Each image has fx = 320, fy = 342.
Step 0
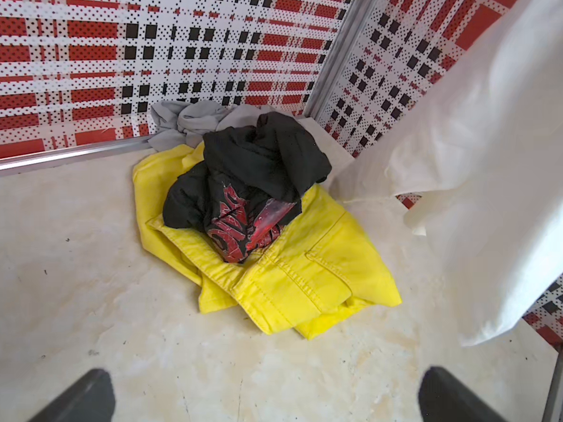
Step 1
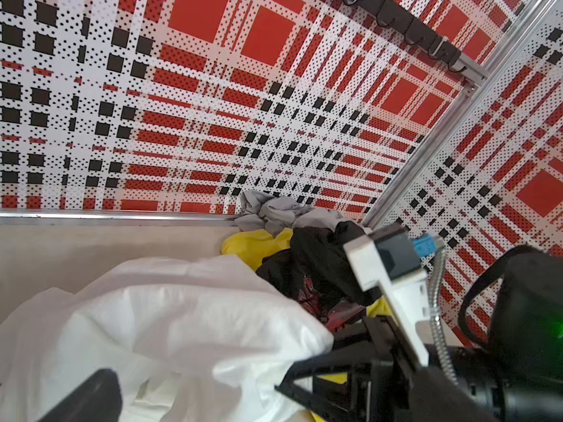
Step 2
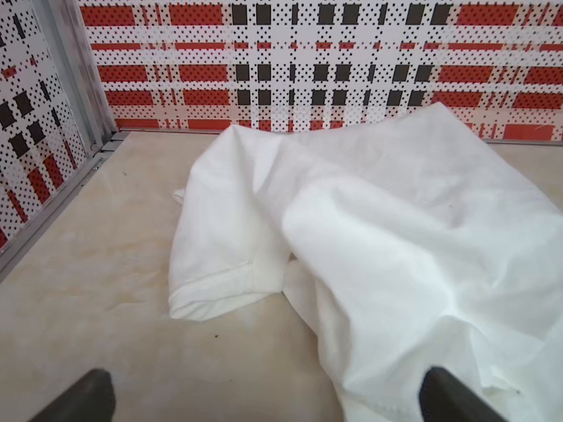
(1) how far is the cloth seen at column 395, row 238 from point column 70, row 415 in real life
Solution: 15.6 cm.
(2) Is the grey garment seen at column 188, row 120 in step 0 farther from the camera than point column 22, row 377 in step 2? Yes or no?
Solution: Yes.
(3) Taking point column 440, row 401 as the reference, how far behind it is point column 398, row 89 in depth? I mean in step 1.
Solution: 62.0 cm.
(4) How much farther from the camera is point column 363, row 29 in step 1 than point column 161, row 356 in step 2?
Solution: 34.9 cm.
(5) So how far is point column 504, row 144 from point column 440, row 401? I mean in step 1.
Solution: 84.7 cm.
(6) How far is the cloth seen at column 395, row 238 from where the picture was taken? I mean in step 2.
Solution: 17.9 cm.
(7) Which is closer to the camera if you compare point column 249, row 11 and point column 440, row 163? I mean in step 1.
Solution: Point column 249, row 11.
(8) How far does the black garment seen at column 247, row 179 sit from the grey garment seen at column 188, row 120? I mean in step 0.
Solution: 25.1 cm.
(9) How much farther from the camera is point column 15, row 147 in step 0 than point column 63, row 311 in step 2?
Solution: 23.9 cm.
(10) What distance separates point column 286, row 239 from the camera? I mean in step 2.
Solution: 19.3 cm.
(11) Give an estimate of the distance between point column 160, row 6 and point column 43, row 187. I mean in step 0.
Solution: 30.5 cm.
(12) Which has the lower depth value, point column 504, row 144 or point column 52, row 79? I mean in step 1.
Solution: Point column 52, row 79.
